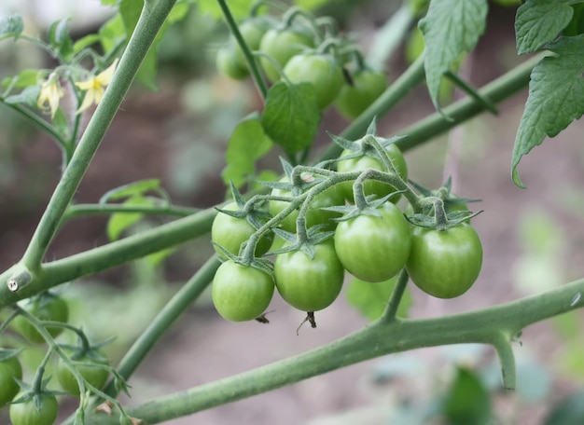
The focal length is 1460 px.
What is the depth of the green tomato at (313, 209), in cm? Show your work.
Edges: (269, 207), (344, 203)
Real size ≈ 2.6 cm
Size in the image = √((344 - 269)² + (207 - 203)²) = 75 px
Distance = focal length · real size / size in the image = 1460 · 2.6 / 75 = 50.6 cm
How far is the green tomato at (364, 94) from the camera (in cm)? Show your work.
Edges: (382, 72), (340, 114)
Real size ≈ 2.6 cm
Size in the image = √((382 - 340)² + (114 - 72)²) = 59 px
Distance = focal length · real size / size in the image = 1460 · 2.6 / 59 = 64.3 cm
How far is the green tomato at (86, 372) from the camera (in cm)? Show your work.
Edges: (56, 373), (109, 373)
Real size ≈ 2.0 cm
Size in the image = 109 - 56 = 53 px
Distance = focal length · real size / size in the image = 1460 · 2.0 / 53 = 55.1 cm
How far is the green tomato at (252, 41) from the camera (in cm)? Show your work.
Edges: (262, 20), (241, 65)
Real size ≈ 2.2 cm
Size in the image = √((262 - 241)² + (65 - 20)²) = 50 px
Distance = focal length · real size / size in the image = 1460 · 2.2 / 50 = 64.2 cm
